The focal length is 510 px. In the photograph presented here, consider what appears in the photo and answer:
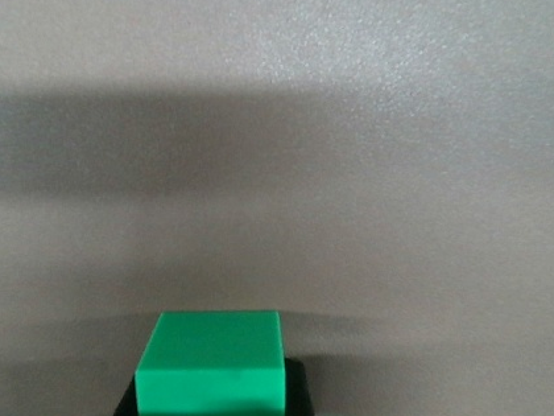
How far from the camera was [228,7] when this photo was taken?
129mm

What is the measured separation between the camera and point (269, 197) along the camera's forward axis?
0.140 meters

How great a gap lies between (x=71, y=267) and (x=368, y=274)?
0.275 ft

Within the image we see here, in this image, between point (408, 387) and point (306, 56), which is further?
point (408, 387)

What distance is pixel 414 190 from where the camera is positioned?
141 millimetres

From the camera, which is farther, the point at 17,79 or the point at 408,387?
the point at 408,387

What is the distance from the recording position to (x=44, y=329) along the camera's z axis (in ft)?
0.476

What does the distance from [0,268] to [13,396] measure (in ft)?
0.133

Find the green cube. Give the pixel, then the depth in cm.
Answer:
(211, 394), 12.0 cm

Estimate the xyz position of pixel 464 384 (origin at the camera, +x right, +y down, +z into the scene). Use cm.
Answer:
(5.6, 5.3, 15.4)

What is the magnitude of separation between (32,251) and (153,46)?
0.066 meters

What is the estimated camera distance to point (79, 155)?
13.5 centimetres

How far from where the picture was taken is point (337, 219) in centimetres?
14.2

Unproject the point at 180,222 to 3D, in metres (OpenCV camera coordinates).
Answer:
(-0.027, 0.004, 0.141)

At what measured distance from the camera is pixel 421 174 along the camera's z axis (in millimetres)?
141

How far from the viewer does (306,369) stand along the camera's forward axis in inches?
5.99

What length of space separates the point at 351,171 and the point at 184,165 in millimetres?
45
